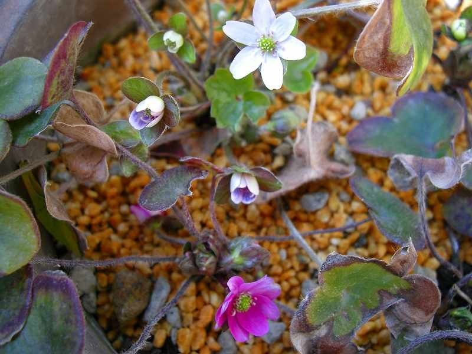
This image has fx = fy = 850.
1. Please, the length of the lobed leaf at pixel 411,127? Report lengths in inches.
1.6 inches.
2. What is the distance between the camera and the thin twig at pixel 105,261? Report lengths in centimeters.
24.4 centimeters.
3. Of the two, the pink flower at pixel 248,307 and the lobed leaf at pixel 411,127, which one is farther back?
The lobed leaf.
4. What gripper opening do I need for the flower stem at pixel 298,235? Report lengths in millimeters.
2 millimeters.
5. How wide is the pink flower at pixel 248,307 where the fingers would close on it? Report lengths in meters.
0.019 meters.
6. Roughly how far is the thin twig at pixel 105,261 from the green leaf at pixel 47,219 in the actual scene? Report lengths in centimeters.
2.4 centimeters.
